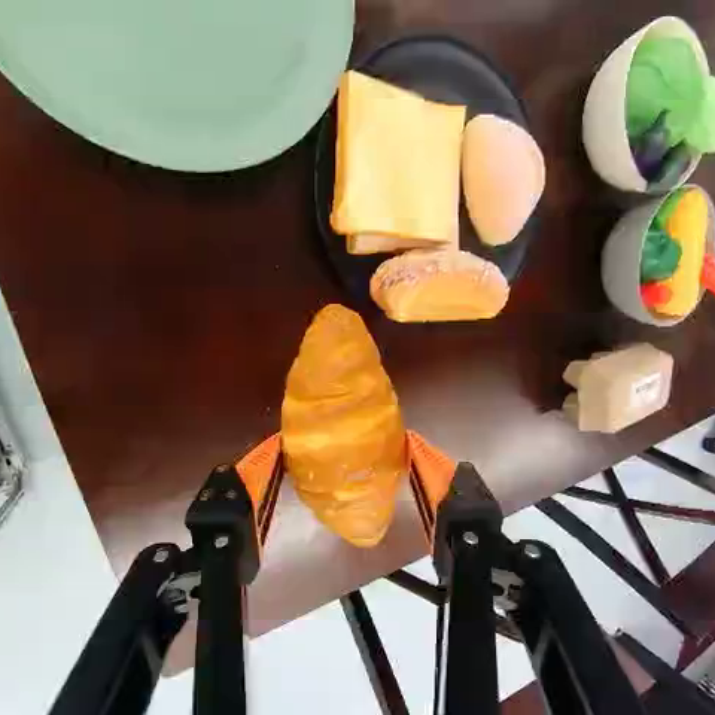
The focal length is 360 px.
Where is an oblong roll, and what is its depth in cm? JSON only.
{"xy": [438, 288], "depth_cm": 30.6}
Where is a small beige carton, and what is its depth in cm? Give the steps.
Position in the image: (626, 391)
Edge pixels: (565, 402), (670, 377)
Apparent span = sqrt((670 - 565)^2 + (402 - 377)^2) = 108 px
Real span ≈ 13.7 cm
Depth = focal length * real span / apparent span = 360 * 13.7 / 108 = 45.7 cm
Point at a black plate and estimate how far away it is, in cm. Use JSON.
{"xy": [441, 52], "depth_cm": 30.3}
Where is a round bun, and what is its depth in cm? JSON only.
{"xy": [502, 179], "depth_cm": 31.0}
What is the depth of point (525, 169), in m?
0.307
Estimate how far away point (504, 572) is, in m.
0.114
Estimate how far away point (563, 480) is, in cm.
53.6
